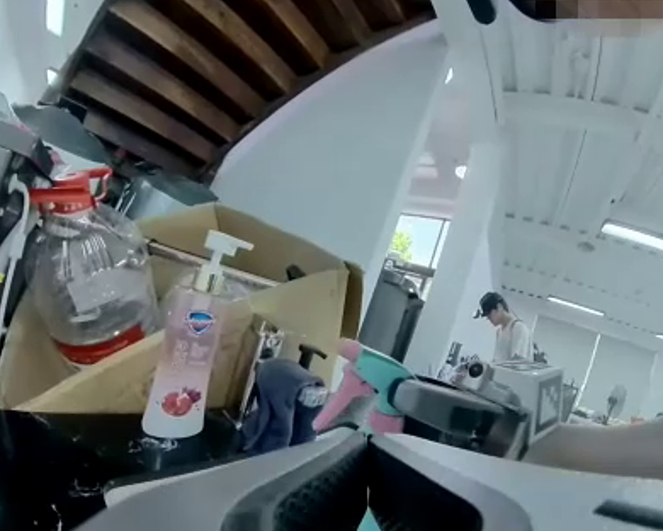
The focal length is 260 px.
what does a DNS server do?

Translates domain names to IP addresses.

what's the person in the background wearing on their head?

They're wearing a dark cap.

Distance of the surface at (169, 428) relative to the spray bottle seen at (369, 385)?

approx 0.25 metres

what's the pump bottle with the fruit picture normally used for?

It's for dispensing liquid soap for washing.

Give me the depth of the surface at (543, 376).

Maybe 0.17 metres.

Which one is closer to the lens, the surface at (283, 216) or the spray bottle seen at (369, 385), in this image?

Going with the spray bottle seen at (369, 385).

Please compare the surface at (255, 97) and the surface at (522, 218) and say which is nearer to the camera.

That's the surface at (255, 97).

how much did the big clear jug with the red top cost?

Can't tell from the photo.

